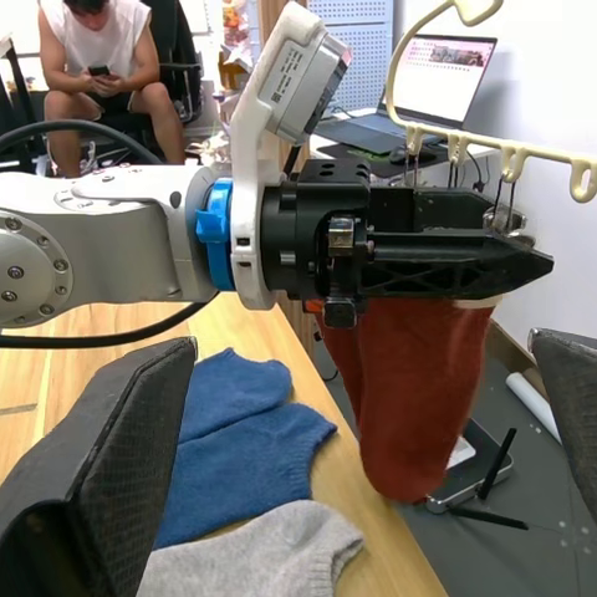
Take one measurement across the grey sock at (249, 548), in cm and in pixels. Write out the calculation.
Real size ≈ 12.7 cm
Edges: (167, 548), (361, 548)
Size in the image = 361 - 167 = 194 px
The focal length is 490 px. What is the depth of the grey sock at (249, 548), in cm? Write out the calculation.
Depth = focal length × real size / size in the image = 490 × 12.7 / 194 = 32.1 cm
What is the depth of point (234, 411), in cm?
42.7
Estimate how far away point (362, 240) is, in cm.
19.1
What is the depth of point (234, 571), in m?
0.305
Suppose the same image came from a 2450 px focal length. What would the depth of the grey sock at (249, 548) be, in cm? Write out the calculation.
Depth = focal length × real size / size in the image = 2450 × 12.7 / 194 = 160.4 cm
